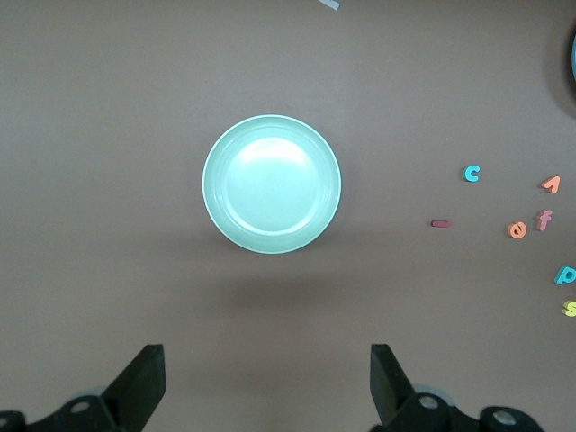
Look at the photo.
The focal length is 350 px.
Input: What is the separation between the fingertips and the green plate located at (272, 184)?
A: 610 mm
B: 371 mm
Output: B
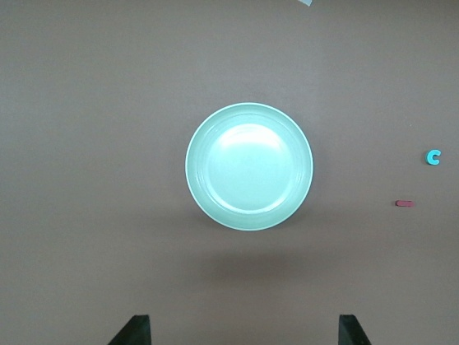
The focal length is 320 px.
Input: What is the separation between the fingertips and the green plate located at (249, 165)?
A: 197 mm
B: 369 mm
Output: B
